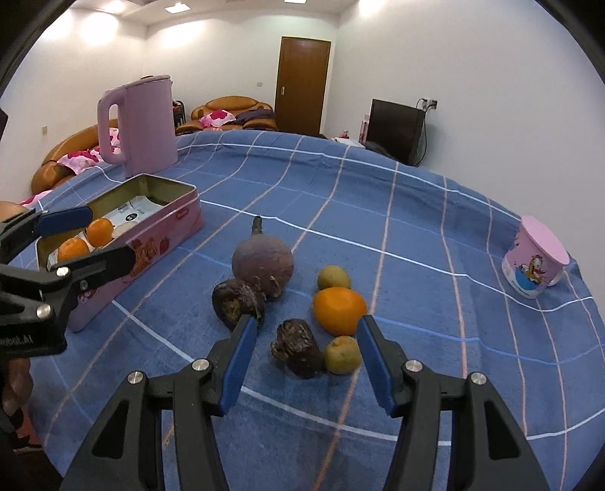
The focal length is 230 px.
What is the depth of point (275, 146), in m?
0.389
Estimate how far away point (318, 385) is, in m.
0.134
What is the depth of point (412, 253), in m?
0.253
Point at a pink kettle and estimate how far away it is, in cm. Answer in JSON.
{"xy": [146, 120], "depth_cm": 32.0}
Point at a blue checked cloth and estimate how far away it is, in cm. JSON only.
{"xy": [421, 244], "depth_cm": 27.0}
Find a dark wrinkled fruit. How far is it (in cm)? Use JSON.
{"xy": [295, 346], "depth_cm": 12.6}
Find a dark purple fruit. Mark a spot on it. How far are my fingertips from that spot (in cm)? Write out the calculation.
Where the fingertips would meet: at (306, 323), depth ≈ 12.9 cm
Dark purple fruit: at (261, 261), depth ≈ 15.9 cm
Ahead = object depth − fingertip depth = 15.9 − 12.9 = 3.0 cm
Right of the fingertips ≈ -3.1 cm
Down from the fingertips ≈ -3.5 cm
Total distance = √(ahead² + right² + down²) = √(3.0² + (-3.1)² + (-3.5)²) = 5.6 cm
